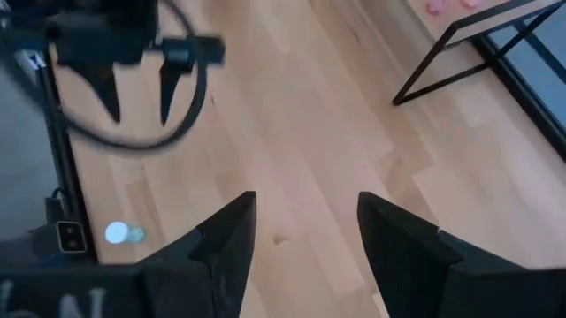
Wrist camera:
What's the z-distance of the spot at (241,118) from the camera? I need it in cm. Around 47.4 centimetres.
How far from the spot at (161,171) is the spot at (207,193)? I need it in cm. Around 8.1 centimetres.
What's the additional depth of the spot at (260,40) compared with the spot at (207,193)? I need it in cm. Around 9.4 centimetres.
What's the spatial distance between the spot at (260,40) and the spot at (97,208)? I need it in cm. Around 38.8 centimetres.
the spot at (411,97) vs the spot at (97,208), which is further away The spot at (411,97).
